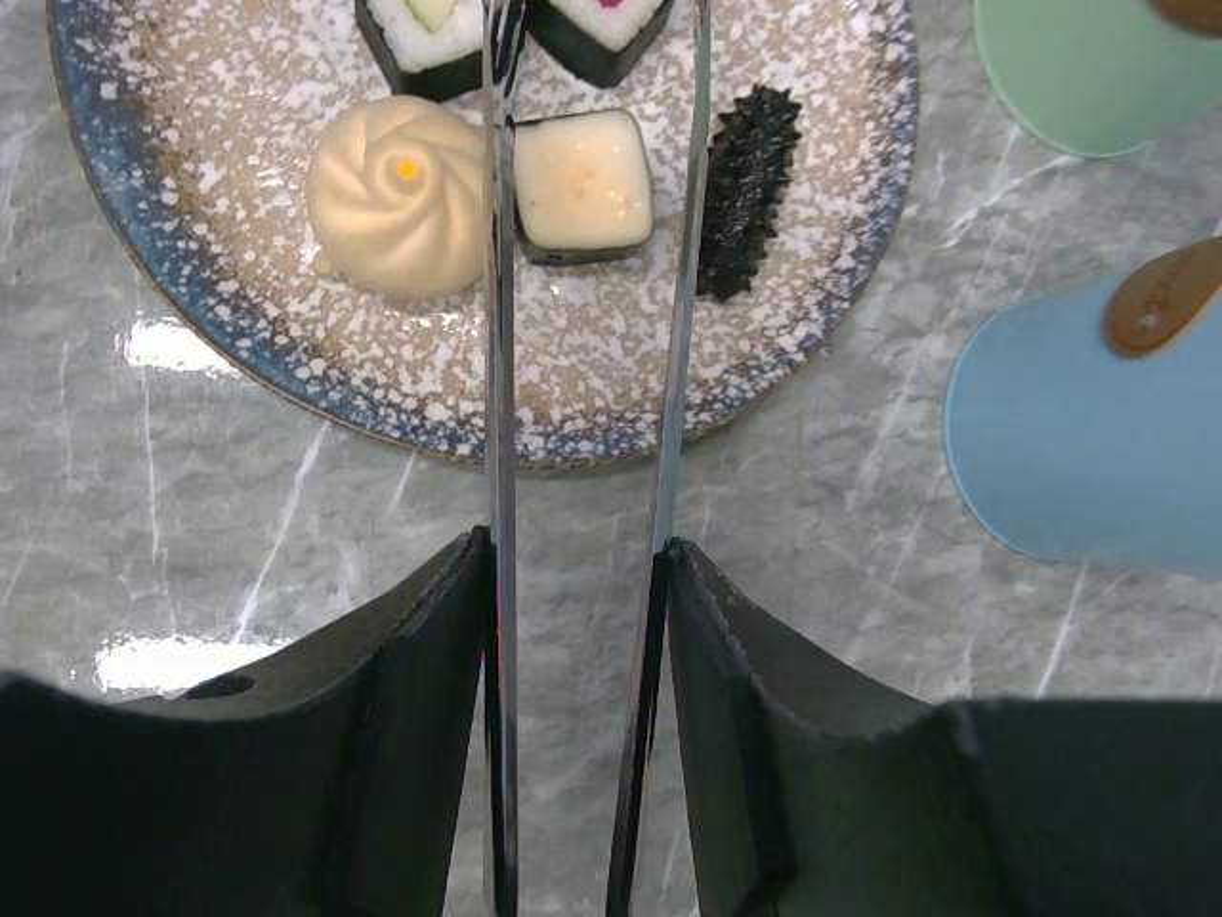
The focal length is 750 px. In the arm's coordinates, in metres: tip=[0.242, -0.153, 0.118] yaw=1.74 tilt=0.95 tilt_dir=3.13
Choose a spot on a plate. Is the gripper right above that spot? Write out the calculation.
Plate: at (201, 104)
Spot straight below the gripper: (516, 529)
Offset right in the image ≈ -0.101 m
Offset up in the image ≈ 0.130 m
Image right, in the arm's axes = (cos(yaw), sin(yaw)) = (cos(1.74), sin(1.74)) = (-0.168, 0.986)
Image up, in the arm's axes = (-sin(yaw), cos(yaw)) = (-0.986, -0.168)
Move = offset right × image right + offset up × image up = -0.101 × (-0.168, 0.986) + 0.130 × (-0.986, -0.168) = (-0.111, -0.121) m
Goal = tip + move = (0.242, -0.153) + (-0.111, -0.121) = (0.131, -0.274) m
Length of the move = √((-0.111)² + (-0.121)²) = 0.164 m
Lined up (within 0.02 m)? 0.164 ≥ 0.02, so no
